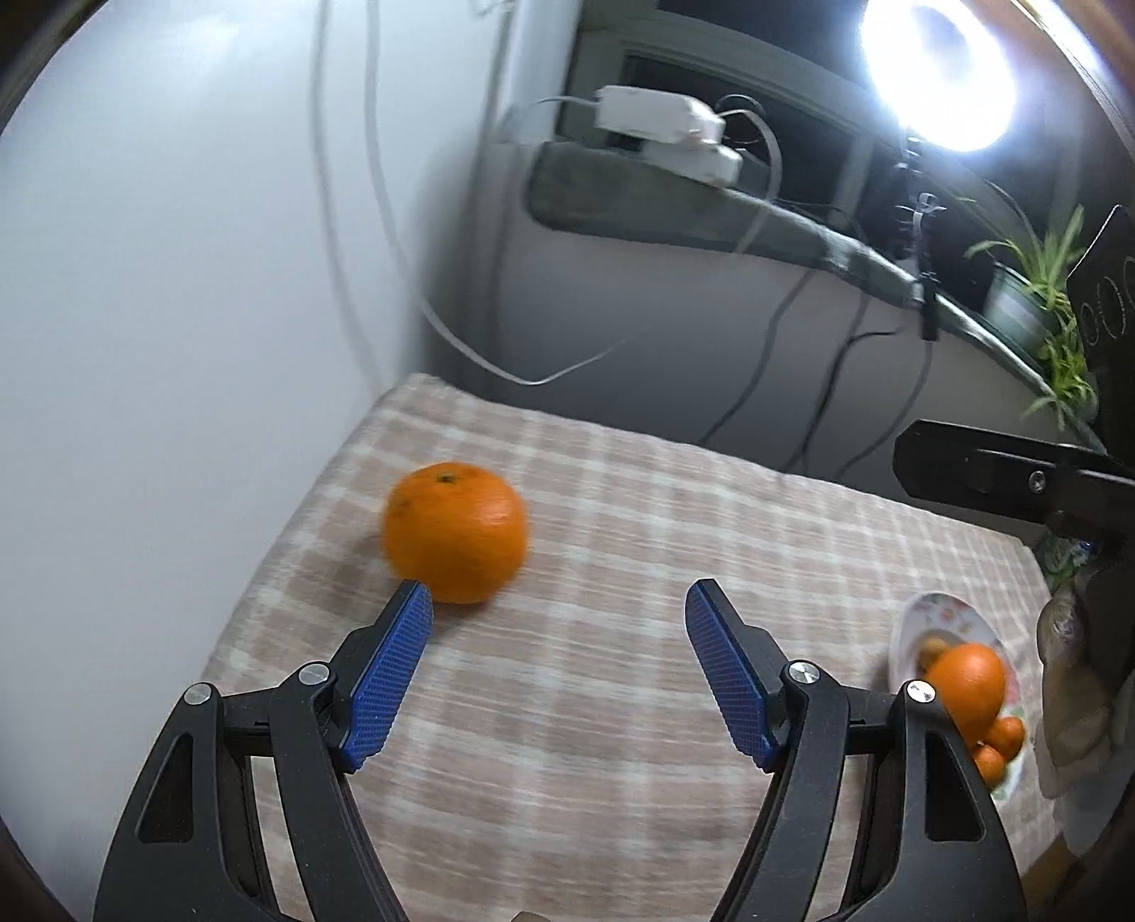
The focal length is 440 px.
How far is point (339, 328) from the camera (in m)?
0.230
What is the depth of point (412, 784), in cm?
13.8
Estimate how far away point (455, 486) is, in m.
0.196
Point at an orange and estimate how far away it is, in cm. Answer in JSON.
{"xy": [455, 526], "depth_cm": 18.4}
